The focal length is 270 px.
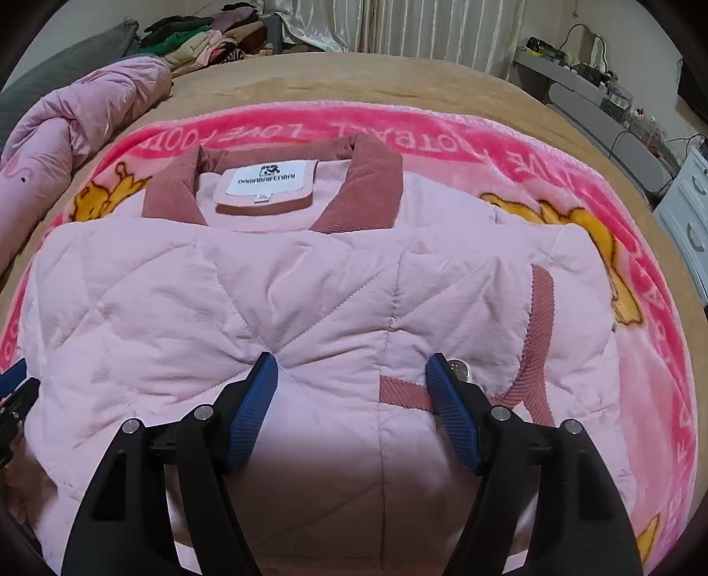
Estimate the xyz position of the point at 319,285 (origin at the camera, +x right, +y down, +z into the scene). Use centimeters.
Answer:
(-1.3, -0.2, 10.9)

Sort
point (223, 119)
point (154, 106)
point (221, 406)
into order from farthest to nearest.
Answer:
point (154, 106)
point (223, 119)
point (221, 406)

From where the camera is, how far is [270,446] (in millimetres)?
83

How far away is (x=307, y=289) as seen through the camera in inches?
4.28

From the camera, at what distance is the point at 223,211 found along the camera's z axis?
7.94 inches

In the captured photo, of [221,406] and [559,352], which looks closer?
[221,406]

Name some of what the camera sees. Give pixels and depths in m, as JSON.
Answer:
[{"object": "tan bedsheet", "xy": [398, 84], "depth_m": 0.510}, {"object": "rose trim strip", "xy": [402, 391], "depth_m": 0.099}, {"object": "jacket", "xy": [221, 301], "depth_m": 0.110}, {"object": "metal snap", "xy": [460, 370], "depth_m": 0.096}]

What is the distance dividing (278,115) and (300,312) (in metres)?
0.372

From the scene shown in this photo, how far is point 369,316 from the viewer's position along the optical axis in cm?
10.6

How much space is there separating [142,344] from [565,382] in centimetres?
20.5

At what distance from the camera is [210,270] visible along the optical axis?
11.3 cm

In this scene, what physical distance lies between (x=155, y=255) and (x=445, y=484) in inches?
6.51

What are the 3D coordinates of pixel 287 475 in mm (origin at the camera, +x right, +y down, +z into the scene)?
(-22, 65, 78)

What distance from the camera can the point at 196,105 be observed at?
494 mm

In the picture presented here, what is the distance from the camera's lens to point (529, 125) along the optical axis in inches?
17.36

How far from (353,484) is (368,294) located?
0.073 m

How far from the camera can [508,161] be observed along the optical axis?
29.4 cm

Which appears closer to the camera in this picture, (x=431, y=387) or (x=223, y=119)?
(x=431, y=387)
